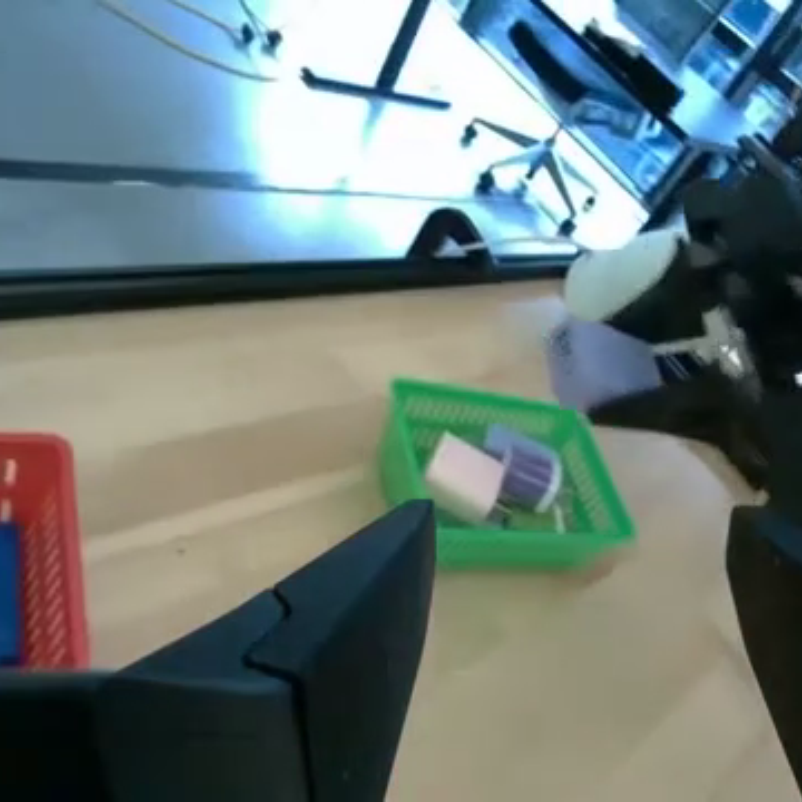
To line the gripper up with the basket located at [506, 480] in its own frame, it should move 1.5 centimeters left and 13.6 centimeters down.
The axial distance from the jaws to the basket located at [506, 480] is 30.3 centimeters.
